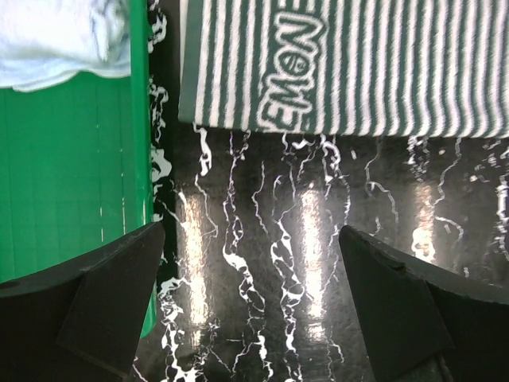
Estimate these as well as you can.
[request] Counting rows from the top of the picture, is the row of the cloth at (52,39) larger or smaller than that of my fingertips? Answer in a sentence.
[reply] The row number is smaller for the cloth at (52,39).
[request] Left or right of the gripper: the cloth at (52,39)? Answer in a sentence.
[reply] To bring the tool in line with the cloth at (52,39), nudge it left.
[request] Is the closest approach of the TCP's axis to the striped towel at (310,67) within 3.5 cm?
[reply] no
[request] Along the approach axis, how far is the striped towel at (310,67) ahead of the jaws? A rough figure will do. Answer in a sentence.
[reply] Depth-wise, along the approach, the striped towel at (310,67) lies in front of the fingers by 25 cm.
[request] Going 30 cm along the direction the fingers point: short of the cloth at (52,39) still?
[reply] no
